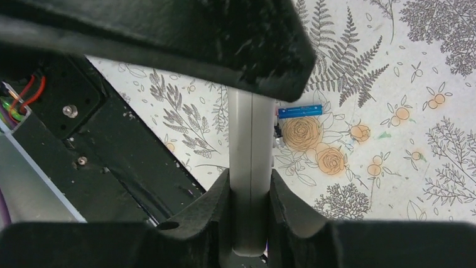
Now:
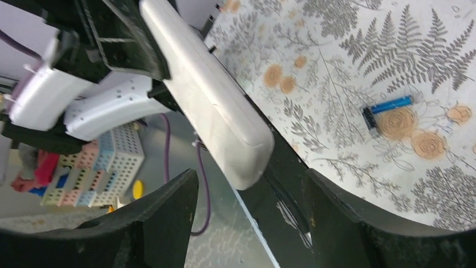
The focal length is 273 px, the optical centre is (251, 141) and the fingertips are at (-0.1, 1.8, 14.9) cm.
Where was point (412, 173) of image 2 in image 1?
[314, 189]
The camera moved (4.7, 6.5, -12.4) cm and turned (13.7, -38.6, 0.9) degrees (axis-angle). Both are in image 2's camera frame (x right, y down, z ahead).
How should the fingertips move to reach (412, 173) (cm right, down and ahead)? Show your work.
In image 1: (314, 189)
Lens distortion: small
Corrected for the turn = (314, 189) rotated by (-13.7, 38.6, -0.9) degrees = (627, 314)
Disparity in x = 627 - 412 = 215 px
Pixels from centre = 627 - 251 = 376 px
Depth = (focal length × move right - pixels from centre × move ahead) / disparity = (273 × 4.7 - 376 × (-12.4)) / 215 = (1283.1 - (-4662.4)) / 215 = 5945.5 / 215 = 27.7 cm
Right of the camera ≈ 16.6 cm
Down from the camera ≈ 3.3 cm
Offset = (right, down, depth) - fingertips = (16.6, 3.3, 27.7) - (-0.1, 1.8, 14.9) = (16.7, 1.5, 12.8) cm
Would the fingertips close on that exact spot? no
